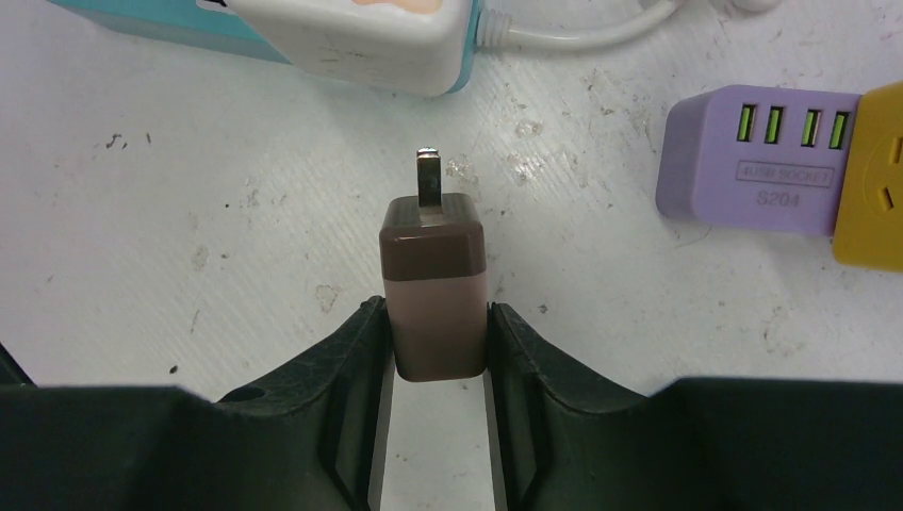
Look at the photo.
Reading the objects left to right like words in a sentence, does the purple power strip at pixel [754, 165] come before or after the plug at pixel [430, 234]?

after

With zero at the image's left edge, would a horizontal ruler reading at the purple power strip at pixel [754, 165] exceed one at the teal power strip at pixel [198, 23]?

yes

Is it wrong to say the plug isn't to the left of the teal power strip at pixel [198, 23]?

no

